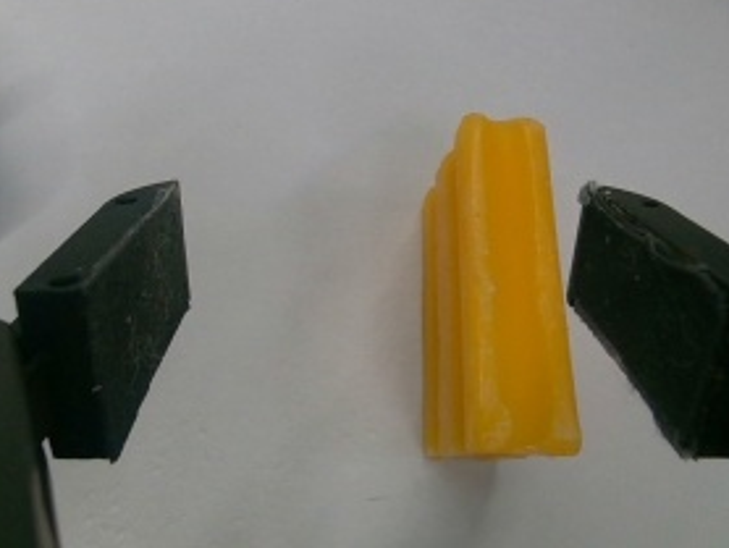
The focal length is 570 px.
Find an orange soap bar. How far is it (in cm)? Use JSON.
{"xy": [499, 384], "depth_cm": 15.6}
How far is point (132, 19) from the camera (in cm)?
28.1
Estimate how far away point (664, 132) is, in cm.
27.4
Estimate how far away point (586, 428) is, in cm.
21.8
